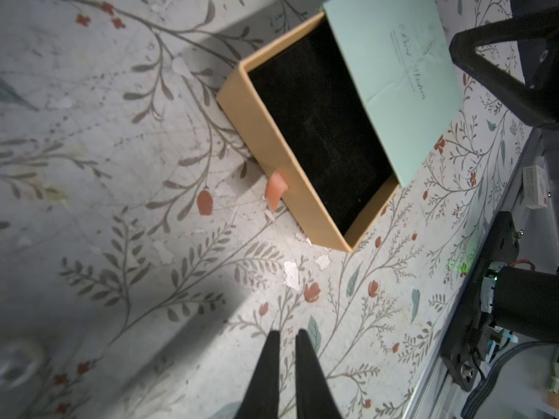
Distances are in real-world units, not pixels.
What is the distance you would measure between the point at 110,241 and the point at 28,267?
23 mm

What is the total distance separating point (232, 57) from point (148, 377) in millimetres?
137

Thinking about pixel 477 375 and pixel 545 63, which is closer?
pixel 545 63

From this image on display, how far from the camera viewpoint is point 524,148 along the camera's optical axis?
33.3 centimetres

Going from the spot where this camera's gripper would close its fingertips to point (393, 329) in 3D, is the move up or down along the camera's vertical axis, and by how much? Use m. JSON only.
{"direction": "down", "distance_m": 0.038}

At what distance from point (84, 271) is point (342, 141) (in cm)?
12.4

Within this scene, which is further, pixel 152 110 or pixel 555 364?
pixel 555 364

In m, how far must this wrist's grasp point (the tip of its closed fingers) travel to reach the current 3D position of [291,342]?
0.044

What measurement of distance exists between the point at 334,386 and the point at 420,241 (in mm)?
127

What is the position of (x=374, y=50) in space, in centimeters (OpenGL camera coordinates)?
(4.5, 7.0, -10.9)

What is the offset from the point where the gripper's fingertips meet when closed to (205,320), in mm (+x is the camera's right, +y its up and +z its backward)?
(-36, 3, -14)

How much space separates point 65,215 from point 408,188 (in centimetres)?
20.9

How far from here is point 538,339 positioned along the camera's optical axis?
8.34 inches

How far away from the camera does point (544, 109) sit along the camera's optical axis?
0.452 feet

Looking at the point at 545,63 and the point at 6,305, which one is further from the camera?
the point at 545,63

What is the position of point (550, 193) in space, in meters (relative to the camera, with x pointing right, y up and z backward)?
(0.472, 0.026, -0.394)

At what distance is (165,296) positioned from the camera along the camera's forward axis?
0.101 m

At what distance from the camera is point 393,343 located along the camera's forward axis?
18.3cm

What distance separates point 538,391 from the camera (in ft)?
1.288

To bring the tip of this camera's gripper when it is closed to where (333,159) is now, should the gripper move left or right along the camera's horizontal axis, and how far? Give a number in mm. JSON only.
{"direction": "right", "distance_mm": 25}

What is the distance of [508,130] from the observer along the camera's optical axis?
299mm

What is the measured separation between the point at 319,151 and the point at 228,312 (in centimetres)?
8.6

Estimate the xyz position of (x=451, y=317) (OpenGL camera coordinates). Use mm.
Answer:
(173, -102, -231)

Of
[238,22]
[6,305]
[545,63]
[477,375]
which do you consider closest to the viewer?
[6,305]

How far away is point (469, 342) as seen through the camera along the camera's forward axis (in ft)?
0.741

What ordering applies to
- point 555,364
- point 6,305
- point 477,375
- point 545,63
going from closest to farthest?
point 6,305 → point 545,63 → point 477,375 → point 555,364

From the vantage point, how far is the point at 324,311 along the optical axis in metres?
0.146
